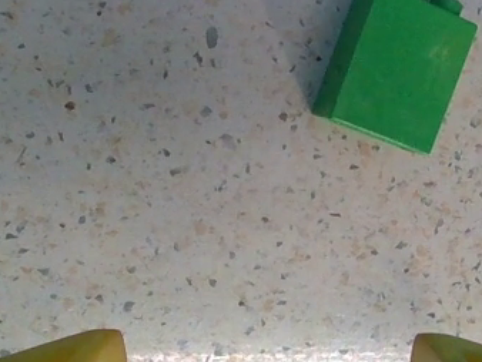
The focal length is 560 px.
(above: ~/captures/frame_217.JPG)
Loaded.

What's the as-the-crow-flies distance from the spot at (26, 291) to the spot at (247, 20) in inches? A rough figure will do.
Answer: around 4 in
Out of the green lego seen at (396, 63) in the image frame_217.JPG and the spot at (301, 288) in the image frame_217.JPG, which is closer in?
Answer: the green lego seen at (396, 63) in the image frame_217.JPG
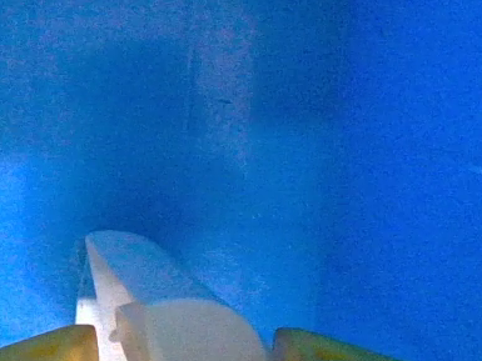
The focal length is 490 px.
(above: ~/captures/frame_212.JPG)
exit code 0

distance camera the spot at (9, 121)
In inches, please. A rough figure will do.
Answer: around 5 in
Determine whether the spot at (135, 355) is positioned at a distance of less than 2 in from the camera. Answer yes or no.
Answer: no
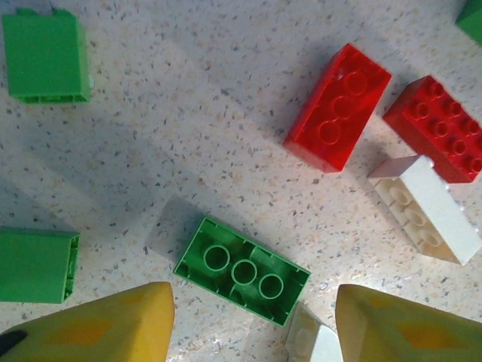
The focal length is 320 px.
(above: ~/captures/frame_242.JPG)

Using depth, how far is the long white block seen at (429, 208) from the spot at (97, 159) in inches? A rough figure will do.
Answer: around 7 in
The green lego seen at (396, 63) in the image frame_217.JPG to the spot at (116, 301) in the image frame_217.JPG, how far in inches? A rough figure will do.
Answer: around 4 in
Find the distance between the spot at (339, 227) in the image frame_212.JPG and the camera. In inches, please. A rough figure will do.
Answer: around 6 in
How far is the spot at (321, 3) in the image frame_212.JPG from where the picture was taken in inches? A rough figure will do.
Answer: around 5 in
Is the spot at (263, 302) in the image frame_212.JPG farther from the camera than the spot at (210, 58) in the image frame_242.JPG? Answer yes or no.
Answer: no
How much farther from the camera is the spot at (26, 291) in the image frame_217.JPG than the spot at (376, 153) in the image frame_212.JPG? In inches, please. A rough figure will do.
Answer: 1 in
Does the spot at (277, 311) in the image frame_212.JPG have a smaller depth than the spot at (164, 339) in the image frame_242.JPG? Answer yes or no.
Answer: no
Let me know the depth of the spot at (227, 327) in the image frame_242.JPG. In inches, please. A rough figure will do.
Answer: around 7 in
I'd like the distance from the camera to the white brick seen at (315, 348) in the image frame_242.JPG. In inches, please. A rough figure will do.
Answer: around 6 in
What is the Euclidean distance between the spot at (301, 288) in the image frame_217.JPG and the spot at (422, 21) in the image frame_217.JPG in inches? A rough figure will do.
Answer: around 3 in
